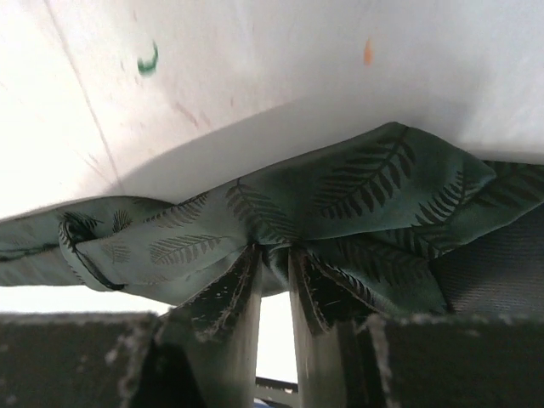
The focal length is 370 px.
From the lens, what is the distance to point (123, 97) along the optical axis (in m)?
0.121

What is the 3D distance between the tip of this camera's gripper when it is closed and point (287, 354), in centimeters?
13.2

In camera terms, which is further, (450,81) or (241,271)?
(241,271)

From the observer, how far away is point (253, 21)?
0.087 meters

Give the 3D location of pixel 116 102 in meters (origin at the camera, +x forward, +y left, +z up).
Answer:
(0.124, 0.053, 0.034)

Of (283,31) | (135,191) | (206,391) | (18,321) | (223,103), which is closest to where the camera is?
(18,321)

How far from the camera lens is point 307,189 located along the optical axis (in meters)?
0.119

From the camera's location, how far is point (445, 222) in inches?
4.20

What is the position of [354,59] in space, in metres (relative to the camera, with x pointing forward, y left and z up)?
(0.086, -0.019, 0.034)

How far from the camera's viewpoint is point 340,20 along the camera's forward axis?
8.0 centimetres

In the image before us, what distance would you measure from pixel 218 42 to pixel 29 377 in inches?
3.36

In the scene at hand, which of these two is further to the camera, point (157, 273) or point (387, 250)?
point (157, 273)

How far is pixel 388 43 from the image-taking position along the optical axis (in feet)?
0.263

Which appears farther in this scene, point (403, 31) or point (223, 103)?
point (223, 103)

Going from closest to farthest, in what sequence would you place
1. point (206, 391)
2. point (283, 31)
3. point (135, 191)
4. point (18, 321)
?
1. point (18, 321)
2. point (206, 391)
3. point (283, 31)
4. point (135, 191)

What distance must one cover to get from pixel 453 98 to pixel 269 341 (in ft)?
0.662

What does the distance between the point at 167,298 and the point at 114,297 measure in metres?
0.081

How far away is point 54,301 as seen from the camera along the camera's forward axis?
331 mm

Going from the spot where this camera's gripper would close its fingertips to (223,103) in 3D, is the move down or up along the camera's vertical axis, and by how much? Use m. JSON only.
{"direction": "up", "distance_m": 0.048}

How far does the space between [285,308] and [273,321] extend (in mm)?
22

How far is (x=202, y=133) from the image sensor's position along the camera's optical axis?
0.121 meters

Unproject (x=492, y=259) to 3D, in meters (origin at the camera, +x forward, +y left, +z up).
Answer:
(0.109, -0.067, -0.017)

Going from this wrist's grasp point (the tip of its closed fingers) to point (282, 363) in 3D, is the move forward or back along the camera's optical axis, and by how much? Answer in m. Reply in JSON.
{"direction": "forward", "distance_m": 0.117}

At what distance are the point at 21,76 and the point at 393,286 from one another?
0.151 metres

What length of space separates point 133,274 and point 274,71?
0.137 meters

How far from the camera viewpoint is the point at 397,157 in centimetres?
10.0

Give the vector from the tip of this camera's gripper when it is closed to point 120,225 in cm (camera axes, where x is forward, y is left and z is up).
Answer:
(3.2, 7.6, 0.7)
